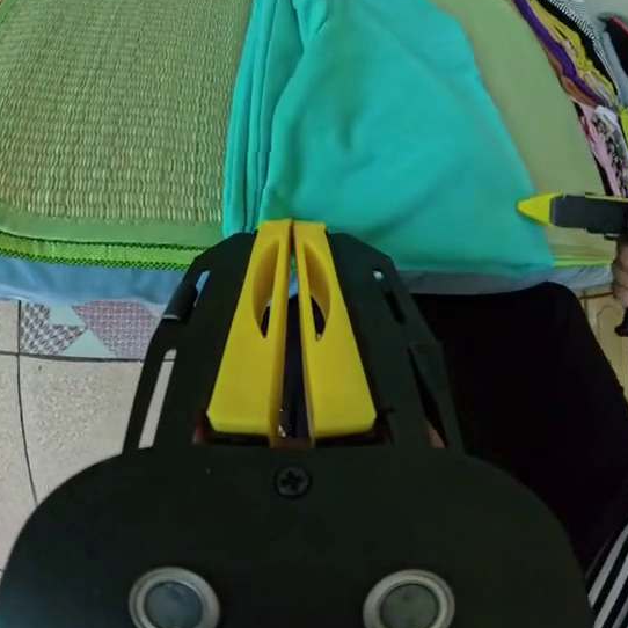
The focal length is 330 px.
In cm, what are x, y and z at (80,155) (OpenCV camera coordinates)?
(-15.3, -9.5, 16.0)

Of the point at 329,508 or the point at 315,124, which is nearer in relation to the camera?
the point at 329,508

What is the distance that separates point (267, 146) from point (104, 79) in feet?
0.456

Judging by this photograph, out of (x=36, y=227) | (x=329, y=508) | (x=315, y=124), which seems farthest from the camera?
(x=315, y=124)

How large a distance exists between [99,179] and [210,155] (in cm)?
8.0

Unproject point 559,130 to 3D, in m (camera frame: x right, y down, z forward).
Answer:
(0.577, -0.376, 0.542)

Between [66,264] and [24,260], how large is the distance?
0.102 feet

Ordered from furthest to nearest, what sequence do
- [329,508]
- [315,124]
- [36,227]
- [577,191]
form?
1. [577,191]
2. [315,124]
3. [36,227]
4. [329,508]

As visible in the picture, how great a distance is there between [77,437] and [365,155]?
2.879 feet

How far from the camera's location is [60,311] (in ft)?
2.085

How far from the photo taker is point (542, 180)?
0.451 m

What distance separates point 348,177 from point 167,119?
13.9cm

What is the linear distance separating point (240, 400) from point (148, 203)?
0.551 ft

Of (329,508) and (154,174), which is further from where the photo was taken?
(154,174)

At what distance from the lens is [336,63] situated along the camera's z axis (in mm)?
209

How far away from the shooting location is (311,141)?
201mm

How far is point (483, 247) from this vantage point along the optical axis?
0.827 ft

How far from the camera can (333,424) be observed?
0.070 m

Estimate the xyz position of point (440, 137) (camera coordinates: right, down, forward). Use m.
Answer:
(0.114, -0.146, 0.241)

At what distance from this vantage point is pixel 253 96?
0.623 ft

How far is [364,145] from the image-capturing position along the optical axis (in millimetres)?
216

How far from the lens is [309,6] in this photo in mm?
201

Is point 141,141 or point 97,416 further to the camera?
point 97,416
